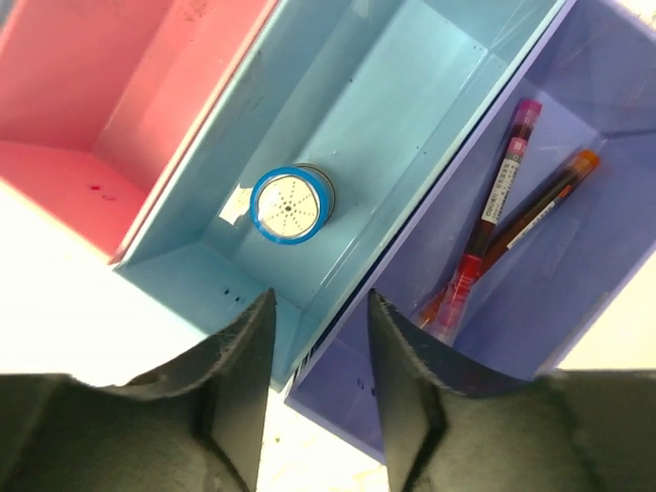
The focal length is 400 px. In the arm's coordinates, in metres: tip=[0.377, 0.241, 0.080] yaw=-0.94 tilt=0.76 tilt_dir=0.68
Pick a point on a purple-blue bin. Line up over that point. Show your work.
Purple-blue bin: pixel (590, 67)
Where the gripper would land: (327, 274)
Error right in the picture ~ 0.102 m
Error up in the picture ~ 0.087 m
Picture right, in the arm's axes = (cos(yaw), sin(yaw)) = (cos(-0.94), sin(-0.94)) = (0.590, -0.808)
Picture up, in the arm's axes = (-sin(yaw), cos(yaw)) = (0.808, 0.590)
Move = error right * picture right + error up * picture up = 0.102 * (0.590, -0.808) + 0.087 * (0.808, 0.590) = (0.130, -0.031) m
New position = tip + move = (0.377, 0.241) + (0.130, -0.031) = (0.507, 0.210) m
Length of the move = sqrt(0.130**2 + (-0.031)**2) = 0.134 m
Lined up before the move (within 0.02 m)? 0.134 >= 0.02, so no
